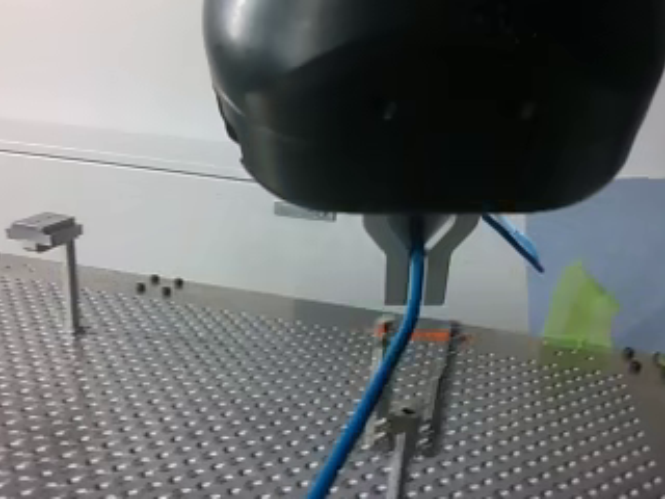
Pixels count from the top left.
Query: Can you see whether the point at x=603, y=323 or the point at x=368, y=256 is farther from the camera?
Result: The point at x=368, y=256.
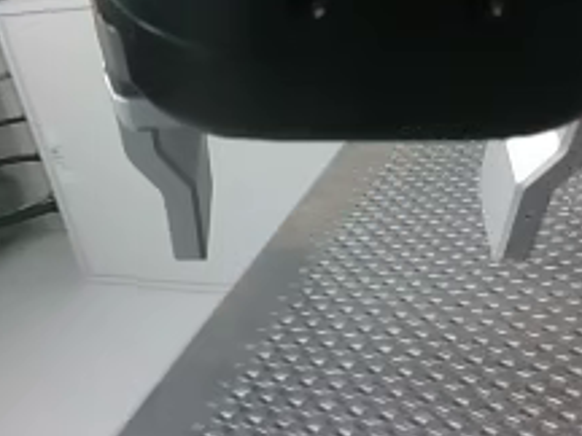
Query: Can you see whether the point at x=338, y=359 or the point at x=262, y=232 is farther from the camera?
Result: The point at x=262, y=232.
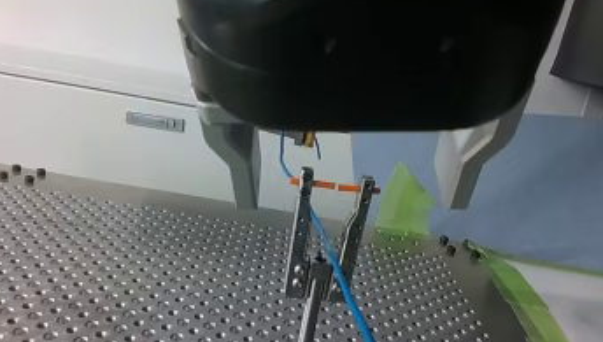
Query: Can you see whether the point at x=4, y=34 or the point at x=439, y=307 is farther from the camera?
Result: The point at x=4, y=34.
